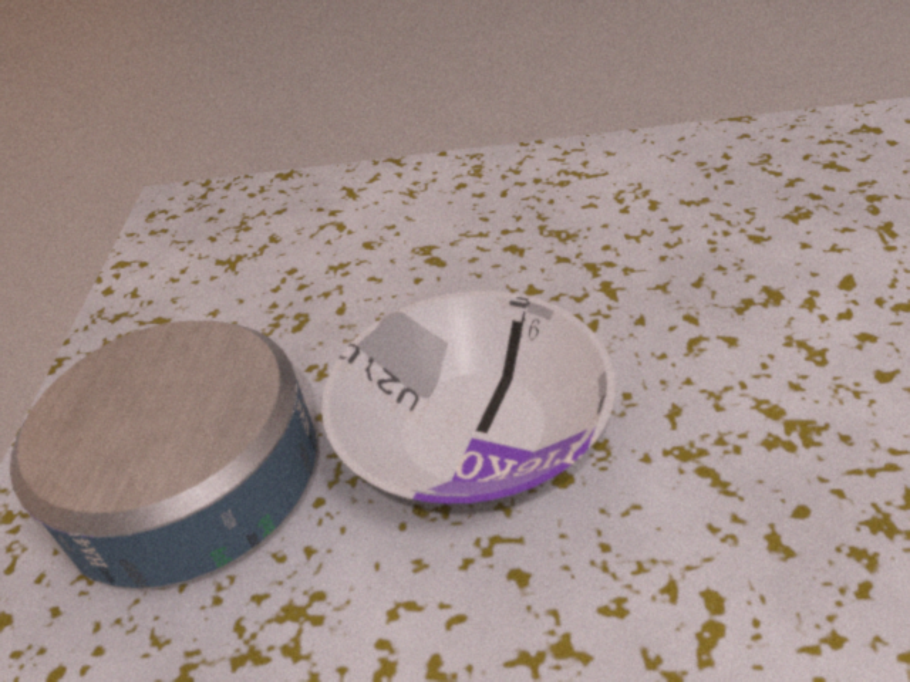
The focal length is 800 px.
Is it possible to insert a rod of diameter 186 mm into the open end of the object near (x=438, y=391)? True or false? false
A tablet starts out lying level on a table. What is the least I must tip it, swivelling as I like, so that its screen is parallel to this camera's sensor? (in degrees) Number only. 48
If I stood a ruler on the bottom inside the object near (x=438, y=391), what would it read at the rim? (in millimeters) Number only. 19
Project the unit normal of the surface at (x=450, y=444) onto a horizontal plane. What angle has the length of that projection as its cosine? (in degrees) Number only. 90
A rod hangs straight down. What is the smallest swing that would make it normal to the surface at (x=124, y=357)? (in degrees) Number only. 0
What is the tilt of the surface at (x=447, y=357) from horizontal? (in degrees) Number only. 43
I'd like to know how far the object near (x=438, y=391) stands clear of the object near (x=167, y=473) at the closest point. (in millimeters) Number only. 6
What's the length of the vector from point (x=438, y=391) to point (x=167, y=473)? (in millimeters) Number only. 92
